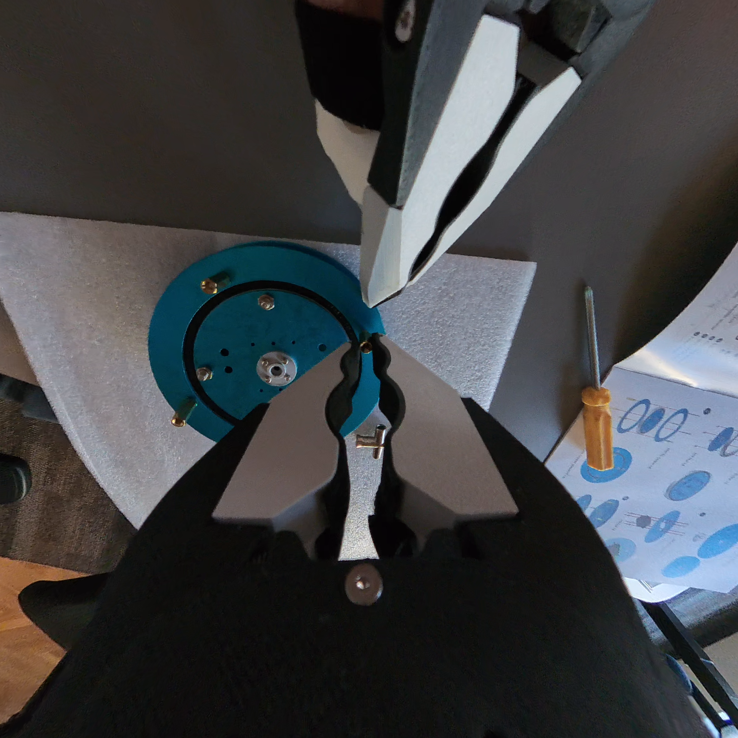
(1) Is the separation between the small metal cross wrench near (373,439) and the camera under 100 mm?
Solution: no
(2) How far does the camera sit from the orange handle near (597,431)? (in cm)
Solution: about 21.9 cm
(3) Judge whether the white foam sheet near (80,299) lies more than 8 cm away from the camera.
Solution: yes
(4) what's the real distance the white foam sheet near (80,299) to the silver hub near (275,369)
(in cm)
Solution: about 11.1 cm
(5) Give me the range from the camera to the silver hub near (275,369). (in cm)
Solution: about 16.3 cm
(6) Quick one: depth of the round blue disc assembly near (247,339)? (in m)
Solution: about 0.156 m
